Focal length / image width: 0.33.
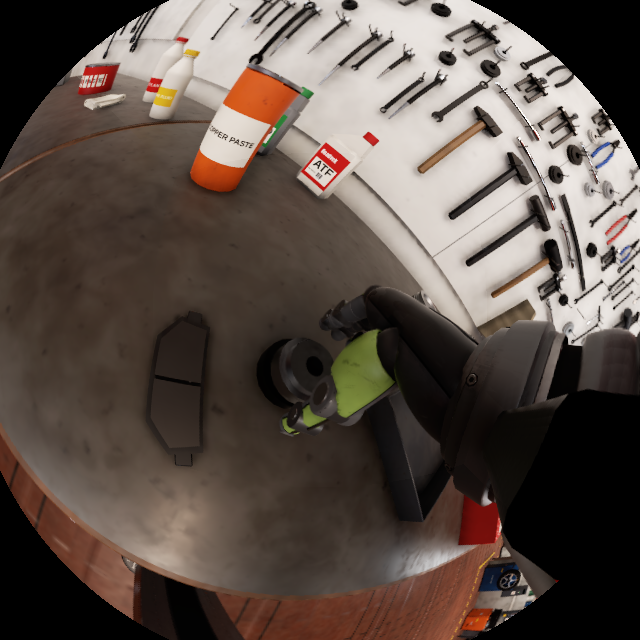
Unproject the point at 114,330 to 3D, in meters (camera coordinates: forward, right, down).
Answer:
(0.117, -0.169, 0.009)

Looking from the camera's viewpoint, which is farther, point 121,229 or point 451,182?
point 451,182

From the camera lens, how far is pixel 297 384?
16.1 centimetres

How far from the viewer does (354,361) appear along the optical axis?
0.090 m

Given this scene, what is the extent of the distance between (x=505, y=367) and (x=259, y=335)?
0.205 meters

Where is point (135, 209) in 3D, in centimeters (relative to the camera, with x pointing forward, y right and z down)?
(16.3, -22.2, -13.3)

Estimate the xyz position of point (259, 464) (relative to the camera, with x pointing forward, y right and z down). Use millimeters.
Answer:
(149, -52, 124)

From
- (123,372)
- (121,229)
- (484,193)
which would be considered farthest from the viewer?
(484,193)

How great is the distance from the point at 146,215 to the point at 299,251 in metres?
0.231

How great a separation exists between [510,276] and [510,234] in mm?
170

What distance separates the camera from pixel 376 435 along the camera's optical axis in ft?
0.796

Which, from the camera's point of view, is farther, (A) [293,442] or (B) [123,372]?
(A) [293,442]

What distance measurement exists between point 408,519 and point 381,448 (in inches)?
5.01

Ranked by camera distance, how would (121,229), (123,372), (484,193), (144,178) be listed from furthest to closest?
(484,193) > (144,178) > (121,229) > (123,372)

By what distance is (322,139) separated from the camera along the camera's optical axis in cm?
46.3

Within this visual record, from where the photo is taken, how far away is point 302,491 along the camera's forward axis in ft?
0.512

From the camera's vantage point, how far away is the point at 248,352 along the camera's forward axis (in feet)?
0.642

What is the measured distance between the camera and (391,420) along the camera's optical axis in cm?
22.9

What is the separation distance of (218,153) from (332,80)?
1.594 feet

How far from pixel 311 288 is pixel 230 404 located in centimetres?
19.2

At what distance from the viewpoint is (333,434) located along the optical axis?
210 mm

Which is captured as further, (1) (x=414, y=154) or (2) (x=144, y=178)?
(1) (x=414, y=154)

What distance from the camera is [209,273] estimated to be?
0.669ft
